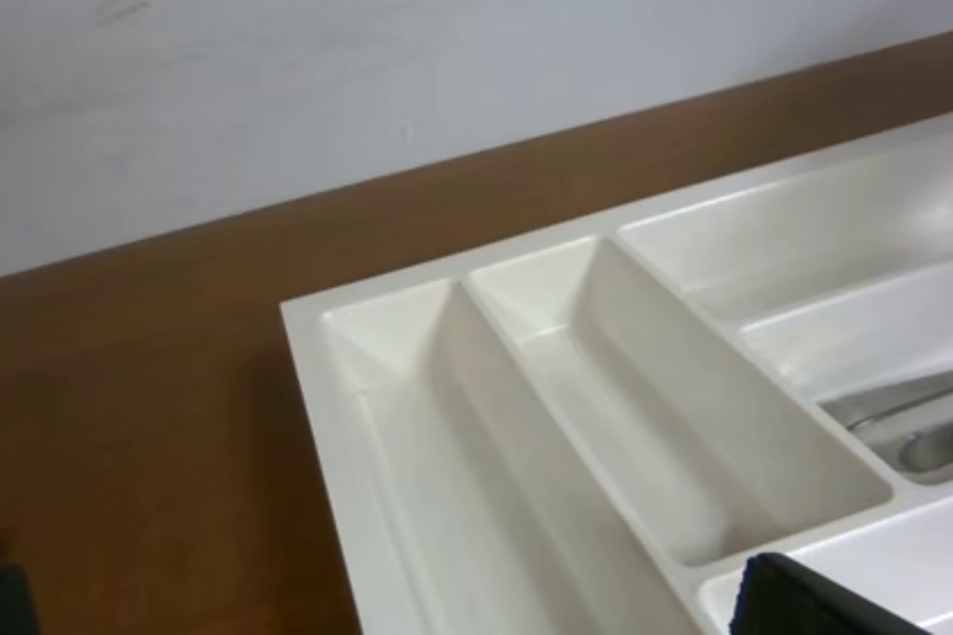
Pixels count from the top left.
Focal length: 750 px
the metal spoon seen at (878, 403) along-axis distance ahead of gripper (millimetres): 202
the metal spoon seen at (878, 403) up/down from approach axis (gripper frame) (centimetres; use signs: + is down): +9.4
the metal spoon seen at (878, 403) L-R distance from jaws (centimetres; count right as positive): +21.1
